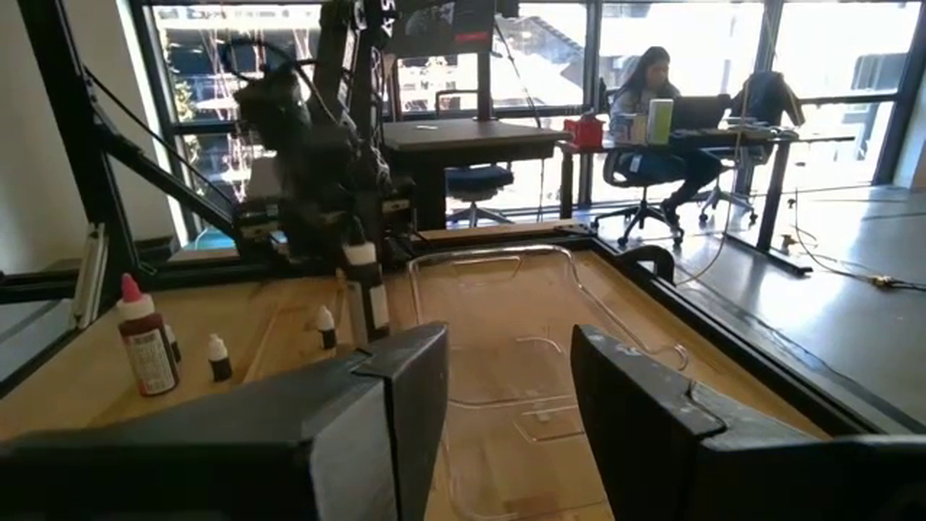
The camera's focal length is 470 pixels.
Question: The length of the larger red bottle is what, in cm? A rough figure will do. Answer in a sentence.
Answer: From one end to the other, the larger red bottle is roughly 12 centimetres.

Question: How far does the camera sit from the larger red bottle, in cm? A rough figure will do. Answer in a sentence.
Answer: The camera depth at the larger red bottle is 43 centimetres.

